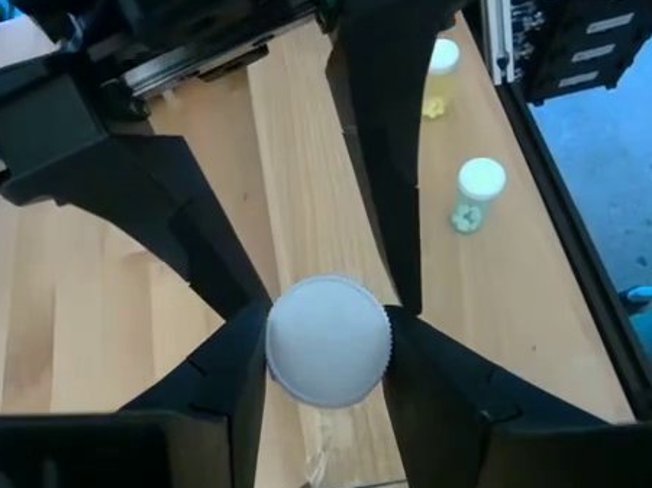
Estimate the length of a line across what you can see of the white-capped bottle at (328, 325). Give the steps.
True size ≈ 2.7 cm
Edges: (328, 275), (328, 407)
Size in pixels = 407 − 275 = 132 px
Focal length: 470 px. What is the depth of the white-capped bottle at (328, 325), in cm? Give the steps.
Distance = focal length × true size / size in pixels = 470 × 2.7 / 132 = 9.6 cm
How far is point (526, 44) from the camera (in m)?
0.554
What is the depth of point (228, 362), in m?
0.076
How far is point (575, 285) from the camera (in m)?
0.309
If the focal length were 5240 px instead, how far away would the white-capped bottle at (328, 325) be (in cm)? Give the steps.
Distance = focal length × true size / size in pixels = 5240 × 2.7 / 132 = 107.2 cm
